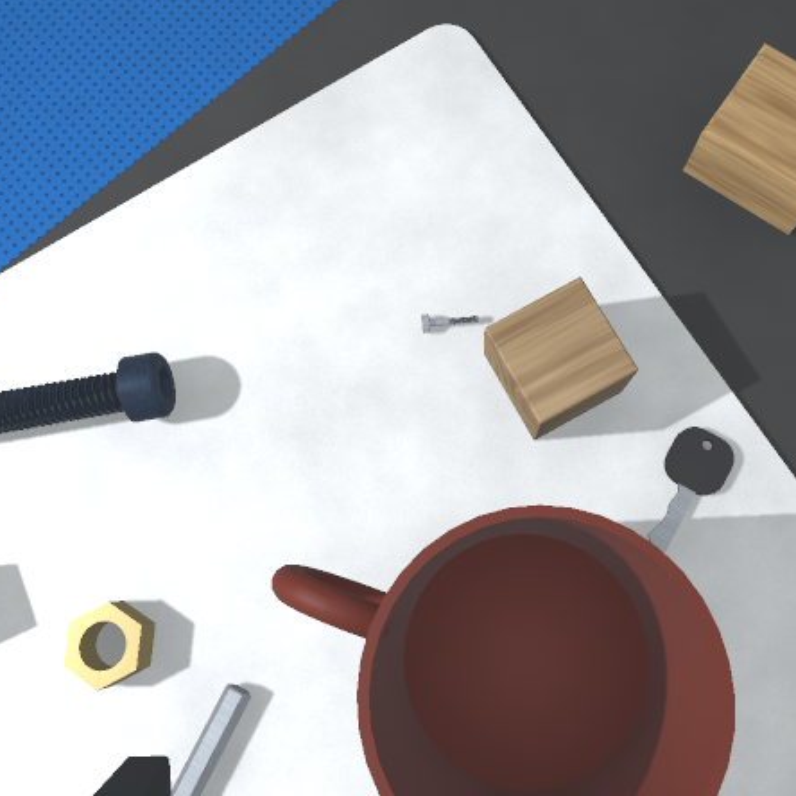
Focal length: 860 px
(1) Would the key @ [691, 475] remain out ahead of the end effector after it moves 30 centimetres forward?
Solution: No.
(2) up/down in my cam frame to face the block @ [558, 357]
Solution: Move up in the image.
(3) left/right + up/down from the gripper axis to the bolt @ [47, 404]
Use centimetres. Round it.
Solution: 15 centimetres left and 3 centimetres up to line up with the bolt @ [47, 404].
(4) Robot self-check: advance 30 centimetres in gripper direction; still short of the bolt @ [443, 321]?
Solution: No.
(5) Tell me whether the hand should shift up or down, as the wrist camera sees it, to point at the bolt @ [443, 321].
Solution: Nudge it up.
(6) Give me the in-plane correction for aiming the gripper at the key @ [691, 475]. Use centimetres. Round it.
Solution: 8 centimetres right and 0 centimetres up to line up with the key @ [691, 475].
(7) How much lateral travel brings the tool tip in line with the block @ [558, 357] in centimetres? Round it.
Solution: 3 centimetres right.
(8) Checking alignment with the nut: does the arm go left or right?
Solution: Left, judging by the image.
